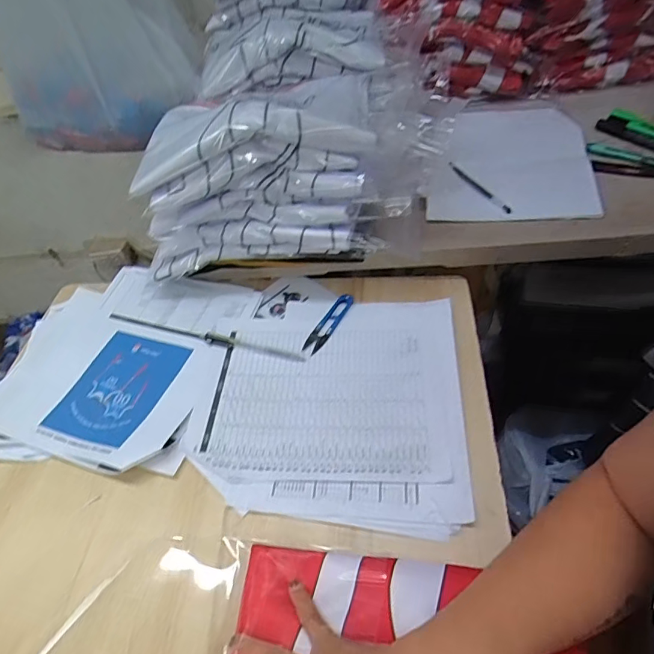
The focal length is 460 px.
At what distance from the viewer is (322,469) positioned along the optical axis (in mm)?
466

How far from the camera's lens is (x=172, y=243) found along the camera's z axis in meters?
0.603

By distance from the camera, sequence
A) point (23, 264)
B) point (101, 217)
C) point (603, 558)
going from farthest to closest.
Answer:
point (23, 264) > point (101, 217) > point (603, 558)

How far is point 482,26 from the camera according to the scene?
0.734 metres

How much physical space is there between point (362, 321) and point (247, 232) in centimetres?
18.1

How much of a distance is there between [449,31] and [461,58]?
0.058m

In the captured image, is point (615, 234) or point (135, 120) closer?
point (615, 234)

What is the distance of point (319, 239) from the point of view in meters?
0.548

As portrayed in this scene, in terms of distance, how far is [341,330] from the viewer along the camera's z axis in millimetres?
578

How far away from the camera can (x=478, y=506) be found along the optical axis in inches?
16.76

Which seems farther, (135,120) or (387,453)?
(135,120)

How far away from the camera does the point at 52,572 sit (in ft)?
1.393

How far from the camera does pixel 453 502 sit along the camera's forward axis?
0.431 m

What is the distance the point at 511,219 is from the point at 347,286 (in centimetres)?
23.5

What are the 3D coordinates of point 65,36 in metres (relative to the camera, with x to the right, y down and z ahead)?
(-0.336, -0.373, 0.587)

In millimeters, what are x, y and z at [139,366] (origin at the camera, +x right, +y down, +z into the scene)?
(-235, 49, 573)

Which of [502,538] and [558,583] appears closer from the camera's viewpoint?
[558,583]

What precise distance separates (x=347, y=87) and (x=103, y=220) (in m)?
1.114

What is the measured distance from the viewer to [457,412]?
0.489m

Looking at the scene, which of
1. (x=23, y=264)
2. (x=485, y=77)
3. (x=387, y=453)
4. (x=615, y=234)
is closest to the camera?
(x=387, y=453)

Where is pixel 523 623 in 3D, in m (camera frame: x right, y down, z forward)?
(0.131, 0.198, 0.305)

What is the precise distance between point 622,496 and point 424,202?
0.395 meters

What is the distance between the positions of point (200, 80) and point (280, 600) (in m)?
0.692
